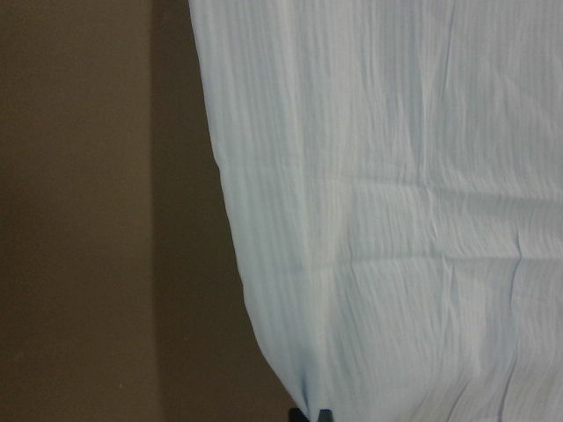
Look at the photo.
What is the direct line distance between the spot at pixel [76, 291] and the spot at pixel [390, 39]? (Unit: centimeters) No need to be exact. 22
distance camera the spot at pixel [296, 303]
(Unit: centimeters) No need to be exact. 18
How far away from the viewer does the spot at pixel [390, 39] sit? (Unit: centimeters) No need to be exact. 24
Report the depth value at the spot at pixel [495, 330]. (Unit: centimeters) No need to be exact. 25
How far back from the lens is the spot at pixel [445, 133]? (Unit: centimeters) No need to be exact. 25
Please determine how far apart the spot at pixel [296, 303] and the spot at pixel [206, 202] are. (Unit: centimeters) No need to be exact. 8
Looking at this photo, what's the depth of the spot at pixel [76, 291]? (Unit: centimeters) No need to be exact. 21
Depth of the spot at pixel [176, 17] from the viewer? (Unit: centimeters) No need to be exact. 22
